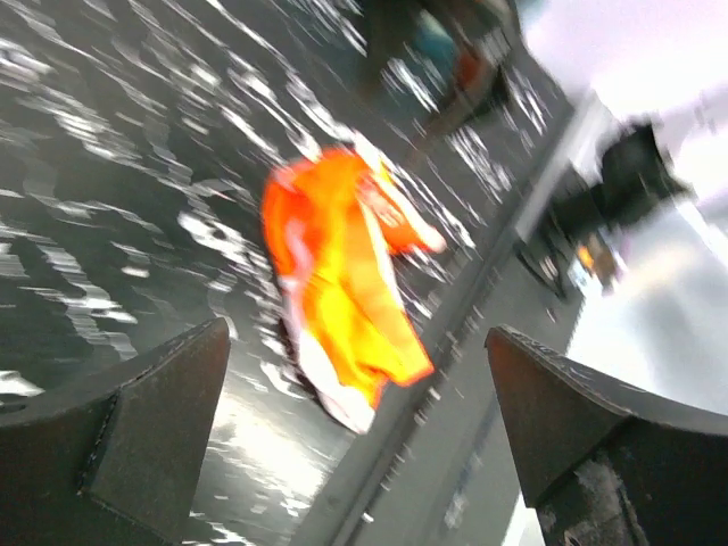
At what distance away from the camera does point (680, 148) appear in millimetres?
401

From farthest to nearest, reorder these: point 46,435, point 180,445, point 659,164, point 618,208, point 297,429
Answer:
point 618,208, point 659,164, point 297,429, point 180,445, point 46,435

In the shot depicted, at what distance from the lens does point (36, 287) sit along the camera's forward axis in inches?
10.96

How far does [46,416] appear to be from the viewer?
65mm

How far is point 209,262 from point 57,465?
11.08 inches

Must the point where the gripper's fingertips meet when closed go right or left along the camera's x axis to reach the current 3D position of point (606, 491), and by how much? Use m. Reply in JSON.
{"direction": "right", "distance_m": 0.045}

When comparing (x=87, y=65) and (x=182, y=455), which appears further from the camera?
(x=87, y=65)

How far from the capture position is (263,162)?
386 millimetres

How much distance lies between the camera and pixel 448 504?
1.156ft

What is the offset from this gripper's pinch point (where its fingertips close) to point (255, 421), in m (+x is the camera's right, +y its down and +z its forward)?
(-0.076, 0.082, 0.162)

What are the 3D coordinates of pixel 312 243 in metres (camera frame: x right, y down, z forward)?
(-0.039, -0.024, 0.325)

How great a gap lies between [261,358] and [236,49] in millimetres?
292

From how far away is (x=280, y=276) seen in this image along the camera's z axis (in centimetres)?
35.7

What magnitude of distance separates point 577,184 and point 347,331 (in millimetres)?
427

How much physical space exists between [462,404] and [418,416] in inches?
1.88

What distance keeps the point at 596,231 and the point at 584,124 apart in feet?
0.835

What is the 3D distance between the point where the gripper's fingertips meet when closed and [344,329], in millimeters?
191

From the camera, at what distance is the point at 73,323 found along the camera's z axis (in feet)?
0.921

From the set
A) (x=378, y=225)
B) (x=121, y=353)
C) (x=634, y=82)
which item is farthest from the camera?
(x=634, y=82)

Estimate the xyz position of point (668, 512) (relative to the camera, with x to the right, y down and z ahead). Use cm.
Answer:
(4.4, 3.4, 6.4)

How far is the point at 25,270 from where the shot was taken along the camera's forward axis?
27.9cm

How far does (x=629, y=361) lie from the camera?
51.9 cm

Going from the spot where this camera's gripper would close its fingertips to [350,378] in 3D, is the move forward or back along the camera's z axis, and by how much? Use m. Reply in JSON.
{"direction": "forward", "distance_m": 0.177}

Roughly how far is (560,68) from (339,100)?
453 mm

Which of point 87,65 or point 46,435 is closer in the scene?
point 46,435

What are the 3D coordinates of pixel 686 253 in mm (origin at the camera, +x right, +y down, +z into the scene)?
(494, -37, 676)
